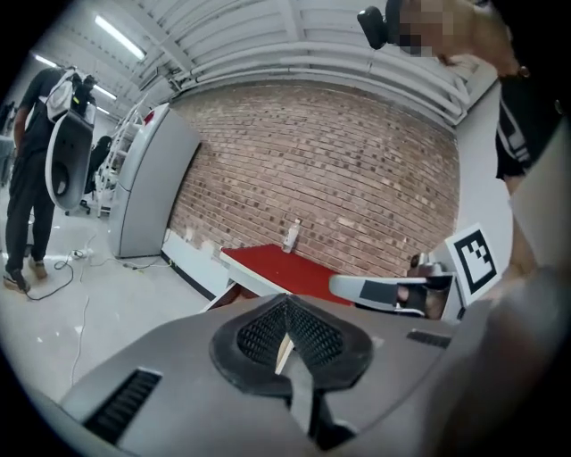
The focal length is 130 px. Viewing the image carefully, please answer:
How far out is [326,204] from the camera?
0.943m

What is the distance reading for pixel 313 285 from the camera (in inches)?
18.34

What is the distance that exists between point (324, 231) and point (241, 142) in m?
1.133

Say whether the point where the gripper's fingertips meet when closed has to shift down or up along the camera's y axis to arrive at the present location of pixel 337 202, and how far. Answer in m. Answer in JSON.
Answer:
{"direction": "up", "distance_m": 0.241}

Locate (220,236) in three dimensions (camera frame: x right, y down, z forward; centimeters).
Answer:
(-56.5, 7.9, 112.6)

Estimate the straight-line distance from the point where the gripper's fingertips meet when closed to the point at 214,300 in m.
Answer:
0.431

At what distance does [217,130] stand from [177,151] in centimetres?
50.0

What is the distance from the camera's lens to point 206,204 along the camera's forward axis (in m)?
1.188

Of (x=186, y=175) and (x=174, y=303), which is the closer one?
(x=174, y=303)

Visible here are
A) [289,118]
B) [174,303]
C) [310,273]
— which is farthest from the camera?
[289,118]

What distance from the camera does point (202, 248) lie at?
116.9cm

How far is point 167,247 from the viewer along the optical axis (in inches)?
48.69

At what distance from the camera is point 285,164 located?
1.033 metres

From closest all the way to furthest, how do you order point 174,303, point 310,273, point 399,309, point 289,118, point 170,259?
point 399,309 → point 310,273 → point 174,303 → point 289,118 → point 170,259

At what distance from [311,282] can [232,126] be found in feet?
5.350

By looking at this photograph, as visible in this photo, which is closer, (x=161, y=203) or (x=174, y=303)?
(x=174, y=303)

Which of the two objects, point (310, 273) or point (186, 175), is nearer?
point (310, 273)

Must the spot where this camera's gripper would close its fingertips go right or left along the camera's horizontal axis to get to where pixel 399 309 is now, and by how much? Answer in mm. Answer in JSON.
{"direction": "right", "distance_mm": 103}

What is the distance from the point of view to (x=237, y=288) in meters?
0.521

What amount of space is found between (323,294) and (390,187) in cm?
95.3

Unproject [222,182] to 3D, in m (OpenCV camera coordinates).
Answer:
(-0.580, -0.427, 1.160)

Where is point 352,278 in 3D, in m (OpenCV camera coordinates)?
(0.074, 0.055, 0.132)

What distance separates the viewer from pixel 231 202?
112.2 centimetres

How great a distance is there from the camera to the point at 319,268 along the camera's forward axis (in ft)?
2.603

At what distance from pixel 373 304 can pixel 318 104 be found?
5.122 ft

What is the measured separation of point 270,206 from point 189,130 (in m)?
1.205

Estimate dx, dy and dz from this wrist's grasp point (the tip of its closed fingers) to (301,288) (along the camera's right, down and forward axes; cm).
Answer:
(4.2, 13.1, 27.6)
